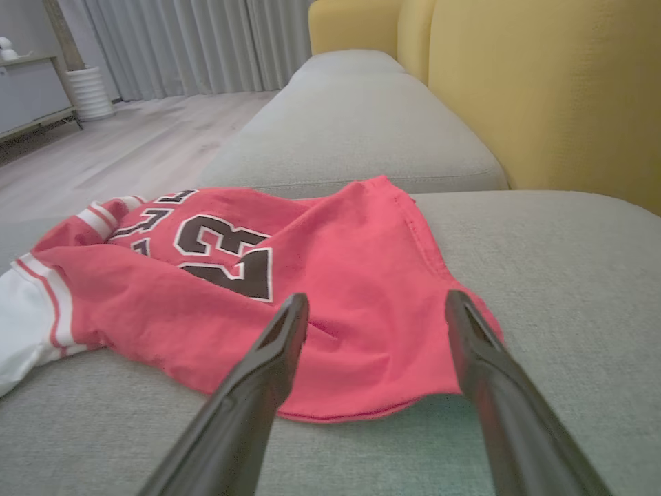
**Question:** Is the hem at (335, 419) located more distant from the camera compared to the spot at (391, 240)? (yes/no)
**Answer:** no

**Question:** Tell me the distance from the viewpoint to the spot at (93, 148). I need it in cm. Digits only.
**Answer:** 222.9

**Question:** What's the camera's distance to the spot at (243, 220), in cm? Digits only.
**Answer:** 29.1

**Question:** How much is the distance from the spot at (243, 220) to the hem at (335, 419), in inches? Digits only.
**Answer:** 7.2

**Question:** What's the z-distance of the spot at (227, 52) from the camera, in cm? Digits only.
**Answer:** 339.5

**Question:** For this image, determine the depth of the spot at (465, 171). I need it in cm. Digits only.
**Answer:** 54.1

